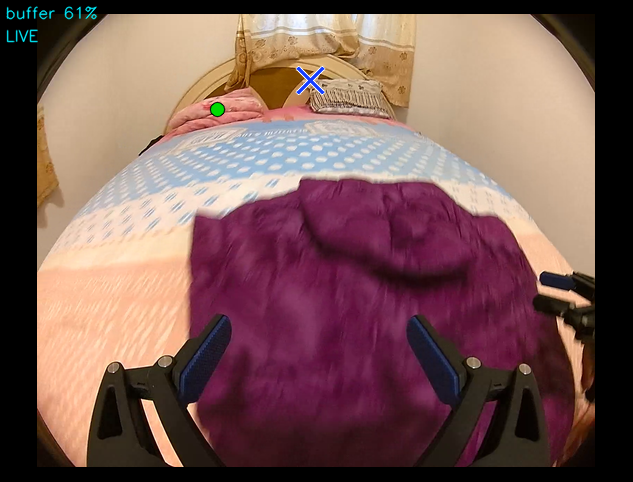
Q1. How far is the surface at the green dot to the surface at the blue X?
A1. 0.748m

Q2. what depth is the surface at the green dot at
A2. 0.927m

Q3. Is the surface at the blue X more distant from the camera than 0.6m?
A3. yes

